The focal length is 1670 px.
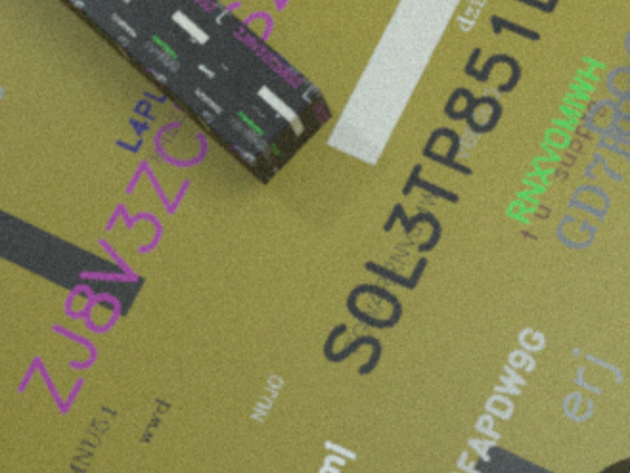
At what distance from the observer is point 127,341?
759 mm

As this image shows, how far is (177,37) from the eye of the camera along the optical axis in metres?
0.755

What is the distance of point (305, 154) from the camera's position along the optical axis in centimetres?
76.9

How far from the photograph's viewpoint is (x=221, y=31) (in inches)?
29.64

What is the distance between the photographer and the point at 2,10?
2.669 feet
